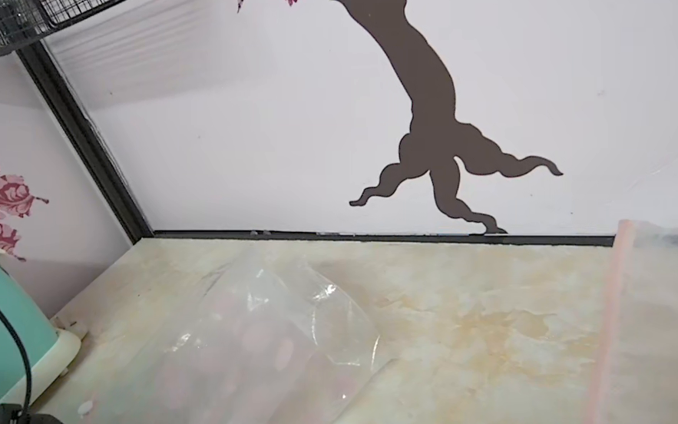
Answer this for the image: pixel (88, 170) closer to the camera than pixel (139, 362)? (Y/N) N
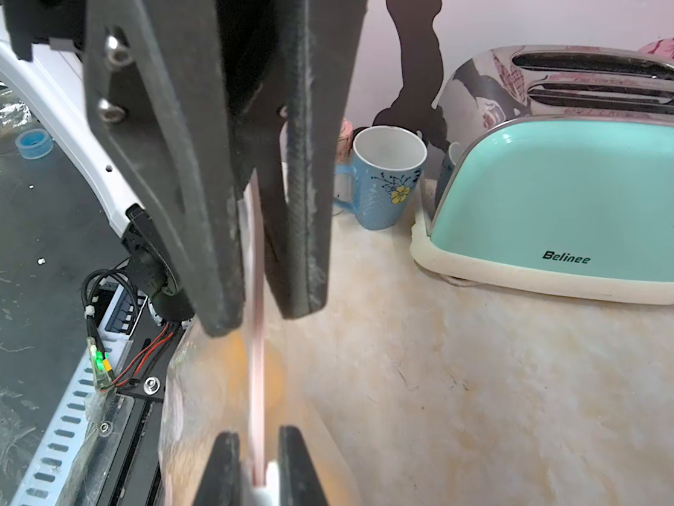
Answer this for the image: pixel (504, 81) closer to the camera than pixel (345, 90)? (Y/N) N
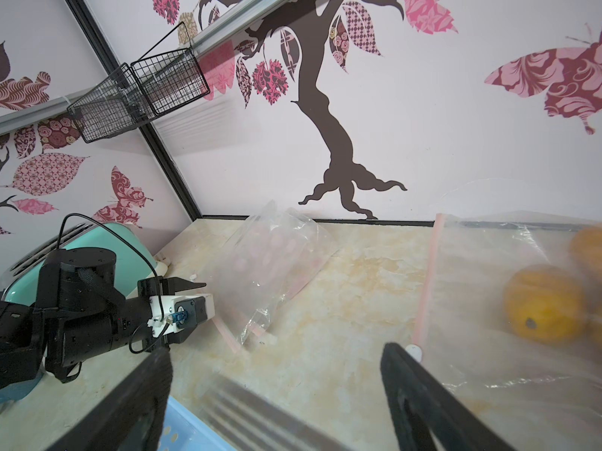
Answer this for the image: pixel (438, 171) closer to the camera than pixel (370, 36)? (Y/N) N
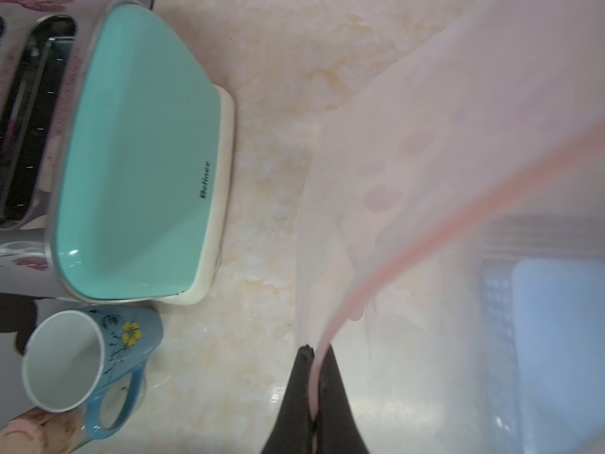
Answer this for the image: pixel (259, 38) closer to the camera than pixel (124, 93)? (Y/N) N
